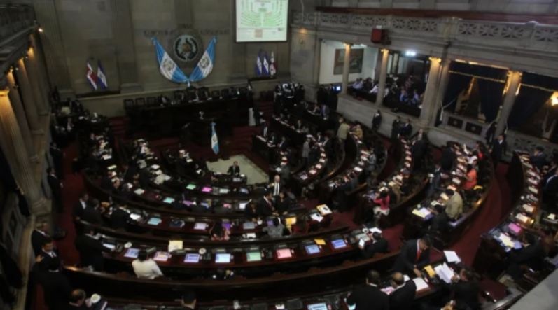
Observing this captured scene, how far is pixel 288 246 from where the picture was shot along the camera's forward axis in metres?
7.93

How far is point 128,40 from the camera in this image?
18719mm

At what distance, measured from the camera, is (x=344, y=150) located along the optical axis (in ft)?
49.1

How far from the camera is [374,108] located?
1891 cm

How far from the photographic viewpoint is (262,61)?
22766 millimetres

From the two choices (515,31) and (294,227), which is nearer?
(294,227)

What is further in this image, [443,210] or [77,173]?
[77,173]

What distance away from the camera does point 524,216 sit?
916 cm

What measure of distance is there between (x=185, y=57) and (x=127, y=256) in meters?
15.5

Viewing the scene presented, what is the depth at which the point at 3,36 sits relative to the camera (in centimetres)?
924

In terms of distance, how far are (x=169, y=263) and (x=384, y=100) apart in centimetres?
1529

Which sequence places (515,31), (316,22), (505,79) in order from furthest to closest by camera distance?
(316,22) > (505,79) > (515,31)

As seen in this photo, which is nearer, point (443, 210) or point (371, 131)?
point (443, 210)

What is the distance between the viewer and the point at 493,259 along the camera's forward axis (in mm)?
8156

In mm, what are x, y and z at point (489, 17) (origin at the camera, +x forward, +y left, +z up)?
(15148, -9092, 5940)

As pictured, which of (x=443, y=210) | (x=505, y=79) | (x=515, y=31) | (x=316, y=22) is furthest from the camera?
(x=316, y=22)

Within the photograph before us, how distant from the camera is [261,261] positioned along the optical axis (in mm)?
7449

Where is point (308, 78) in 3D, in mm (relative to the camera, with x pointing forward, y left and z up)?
(22922, -1926, 5045)

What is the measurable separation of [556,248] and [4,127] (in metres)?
13.2

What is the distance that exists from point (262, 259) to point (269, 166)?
8018 millimetres

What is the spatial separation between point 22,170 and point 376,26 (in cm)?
1538

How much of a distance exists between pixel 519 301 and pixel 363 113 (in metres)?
17.9

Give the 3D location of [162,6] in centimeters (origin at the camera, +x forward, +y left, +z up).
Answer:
(1908, 637, 809)
